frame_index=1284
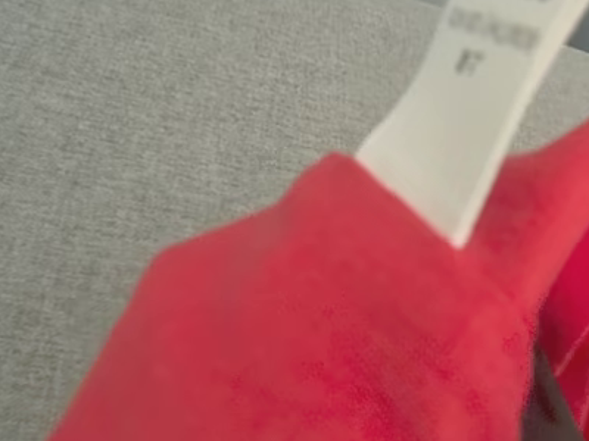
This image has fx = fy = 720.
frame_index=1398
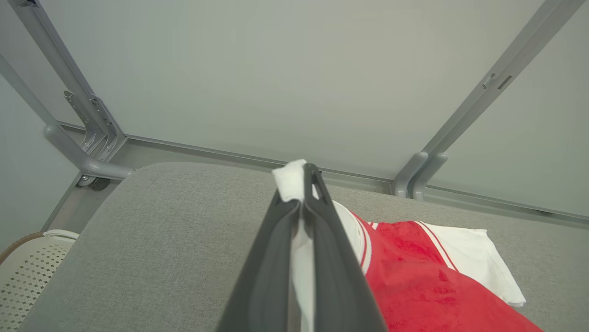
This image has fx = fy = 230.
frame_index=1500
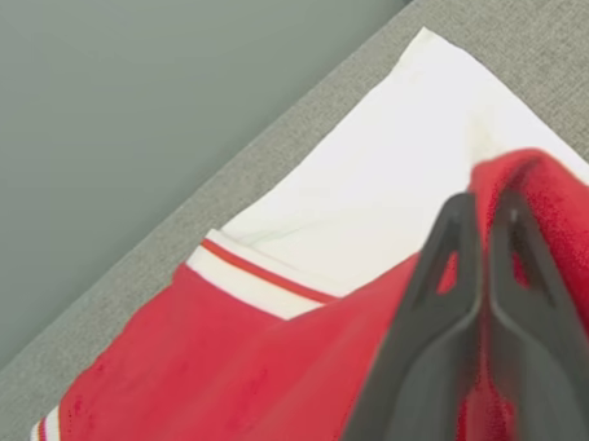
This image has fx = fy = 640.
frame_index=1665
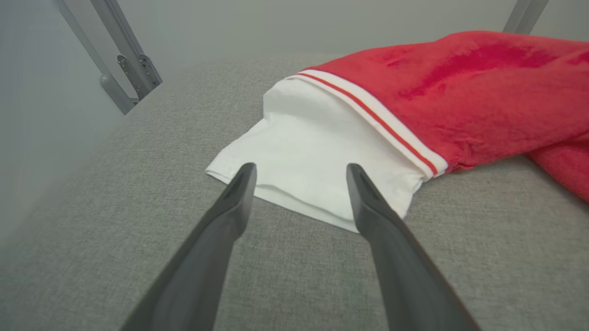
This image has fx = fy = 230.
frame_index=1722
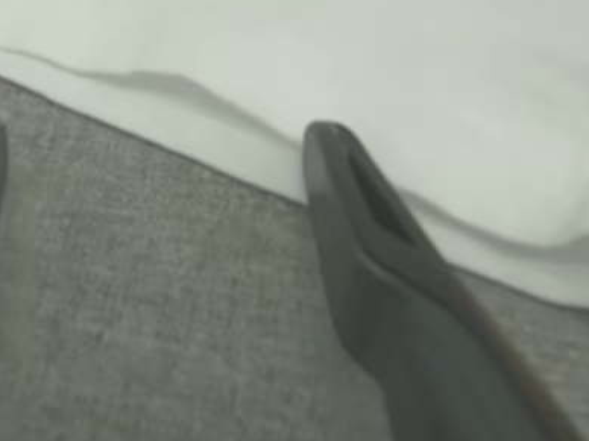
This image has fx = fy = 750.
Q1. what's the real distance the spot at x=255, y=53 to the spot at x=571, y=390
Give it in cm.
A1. 6.2 centimetres

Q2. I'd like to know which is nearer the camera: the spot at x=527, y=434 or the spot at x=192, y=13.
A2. the spot at x=527, y=434

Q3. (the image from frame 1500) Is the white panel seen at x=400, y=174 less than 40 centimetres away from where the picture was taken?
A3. yes

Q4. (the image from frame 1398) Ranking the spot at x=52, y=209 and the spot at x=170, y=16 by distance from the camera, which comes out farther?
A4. the spot at x=52, y=209

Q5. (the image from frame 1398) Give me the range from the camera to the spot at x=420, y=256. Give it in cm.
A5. 31.0 centimetres

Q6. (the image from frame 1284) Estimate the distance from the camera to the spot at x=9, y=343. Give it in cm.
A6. 16.9 centimetres

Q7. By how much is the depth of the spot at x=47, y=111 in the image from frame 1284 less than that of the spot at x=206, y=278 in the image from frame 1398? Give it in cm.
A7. 7.2 centimetres

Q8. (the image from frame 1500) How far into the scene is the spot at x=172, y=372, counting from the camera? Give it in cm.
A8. 23.9 centimetres

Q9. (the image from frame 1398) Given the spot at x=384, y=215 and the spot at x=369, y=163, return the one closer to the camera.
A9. the spot at x=384, y=215

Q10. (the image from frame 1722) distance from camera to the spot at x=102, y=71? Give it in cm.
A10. 11.6 centimetres

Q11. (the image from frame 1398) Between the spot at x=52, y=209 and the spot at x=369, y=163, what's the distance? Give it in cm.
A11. 91.7 centimetres

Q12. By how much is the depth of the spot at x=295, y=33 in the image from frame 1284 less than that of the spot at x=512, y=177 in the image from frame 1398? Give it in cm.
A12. 44.1 centimetres

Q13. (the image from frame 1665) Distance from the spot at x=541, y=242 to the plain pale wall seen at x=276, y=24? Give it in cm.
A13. 62.6 centimetres

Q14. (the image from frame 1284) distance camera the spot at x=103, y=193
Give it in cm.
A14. 19.3 centimetres

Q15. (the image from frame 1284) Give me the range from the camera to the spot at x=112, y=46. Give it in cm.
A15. 22.0 centimetres

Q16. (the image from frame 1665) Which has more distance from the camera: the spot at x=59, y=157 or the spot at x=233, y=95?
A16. the spot at x=59, y=157

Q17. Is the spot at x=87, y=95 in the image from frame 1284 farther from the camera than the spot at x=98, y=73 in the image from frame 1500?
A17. no

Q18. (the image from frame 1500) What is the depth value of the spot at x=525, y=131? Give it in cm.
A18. 19.9 centimetres

